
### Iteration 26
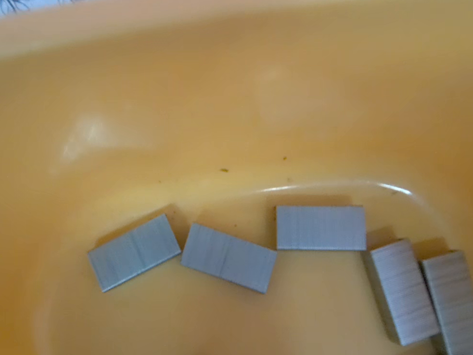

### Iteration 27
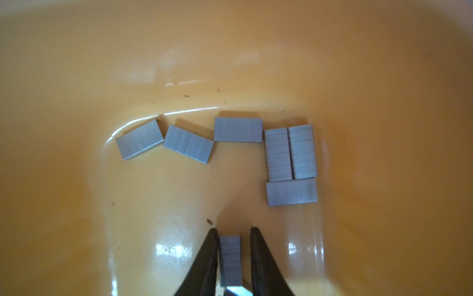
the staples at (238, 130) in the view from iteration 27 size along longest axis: 2.6 cm
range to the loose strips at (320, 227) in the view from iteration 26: 9.6 cm
